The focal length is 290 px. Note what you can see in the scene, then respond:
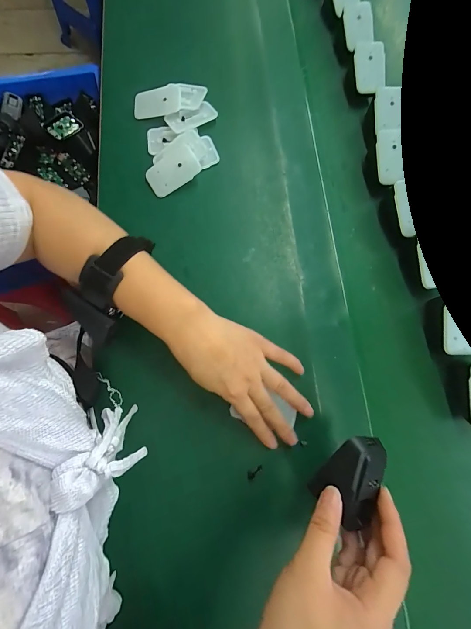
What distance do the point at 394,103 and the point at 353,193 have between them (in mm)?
123

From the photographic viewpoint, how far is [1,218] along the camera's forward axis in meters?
0.207

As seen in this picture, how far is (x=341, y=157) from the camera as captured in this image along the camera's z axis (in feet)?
1.257

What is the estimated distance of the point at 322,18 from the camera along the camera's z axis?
41.5cm

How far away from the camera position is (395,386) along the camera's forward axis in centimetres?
34.4

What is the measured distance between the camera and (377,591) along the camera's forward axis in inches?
8.09

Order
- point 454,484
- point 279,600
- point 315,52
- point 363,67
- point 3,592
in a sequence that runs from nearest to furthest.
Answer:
point 3,592, point 279,600, point 454,484, point 363,67, point 315,52

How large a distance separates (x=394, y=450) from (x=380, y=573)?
0.150m

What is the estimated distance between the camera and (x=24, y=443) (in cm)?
16.3

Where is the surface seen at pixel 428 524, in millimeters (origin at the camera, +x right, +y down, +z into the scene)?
(202, 218, 332)

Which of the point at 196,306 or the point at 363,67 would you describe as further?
the point at 363,67

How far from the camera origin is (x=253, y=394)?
286 millimetres

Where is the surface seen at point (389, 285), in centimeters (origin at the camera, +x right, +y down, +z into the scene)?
(18.7, -3.8, 35.9)

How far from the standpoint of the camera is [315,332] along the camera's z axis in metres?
0.346

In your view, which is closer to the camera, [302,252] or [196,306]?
[196,306]

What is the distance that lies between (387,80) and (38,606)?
1.906ft

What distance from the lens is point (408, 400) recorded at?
342 millimetres

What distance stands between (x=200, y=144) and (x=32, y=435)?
14.03 inches

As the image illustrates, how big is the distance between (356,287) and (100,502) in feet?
1.087

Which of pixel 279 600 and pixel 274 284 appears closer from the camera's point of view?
pixel 279 600

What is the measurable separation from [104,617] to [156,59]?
103.5 cm

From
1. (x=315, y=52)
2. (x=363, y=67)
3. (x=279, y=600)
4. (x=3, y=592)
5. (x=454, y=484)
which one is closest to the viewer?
(x=3, y=592)

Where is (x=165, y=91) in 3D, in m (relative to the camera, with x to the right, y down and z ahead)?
(-0.095, -0.302, 0.363)
